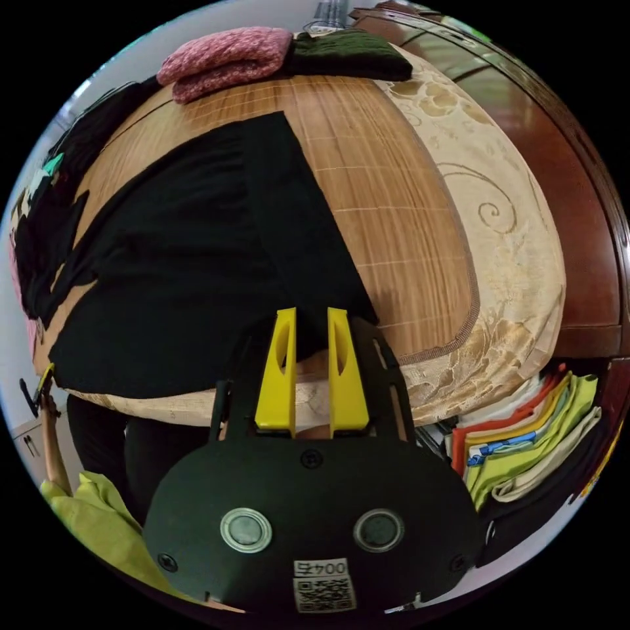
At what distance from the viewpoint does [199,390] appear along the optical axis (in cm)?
20.3

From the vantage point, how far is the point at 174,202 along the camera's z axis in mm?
192

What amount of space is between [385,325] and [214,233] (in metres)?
0.239

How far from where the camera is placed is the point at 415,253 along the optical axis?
207 millimetres

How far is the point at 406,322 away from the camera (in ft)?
0.682

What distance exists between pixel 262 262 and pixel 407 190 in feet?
0.749

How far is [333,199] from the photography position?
0.680ft

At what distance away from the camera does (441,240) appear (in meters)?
0.206

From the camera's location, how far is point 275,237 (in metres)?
0.201

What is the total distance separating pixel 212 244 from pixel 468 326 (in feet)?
1.176

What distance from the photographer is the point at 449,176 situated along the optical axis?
0.200 metres

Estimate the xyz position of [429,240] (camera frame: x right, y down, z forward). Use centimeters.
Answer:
(15.2, -10.5, 20.6)

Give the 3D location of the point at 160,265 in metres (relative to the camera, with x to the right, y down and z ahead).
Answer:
(-0.216, -0.073, 0.190)

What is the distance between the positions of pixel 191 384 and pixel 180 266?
157 millimetres

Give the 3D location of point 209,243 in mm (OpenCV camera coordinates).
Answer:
(-135, -93, 194)

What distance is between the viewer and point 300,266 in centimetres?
20.2

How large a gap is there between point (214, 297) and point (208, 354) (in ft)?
0.233

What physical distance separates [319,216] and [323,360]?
0.574 ft
